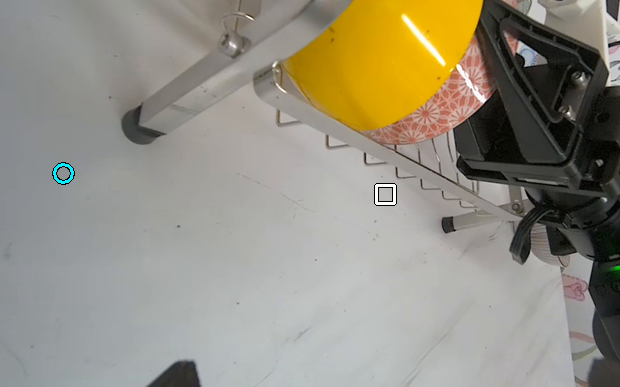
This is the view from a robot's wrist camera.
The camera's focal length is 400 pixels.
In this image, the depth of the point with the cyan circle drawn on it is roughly 187 mm.
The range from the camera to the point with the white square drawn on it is 345 mm.
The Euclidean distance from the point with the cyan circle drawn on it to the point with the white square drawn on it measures 227 mm.
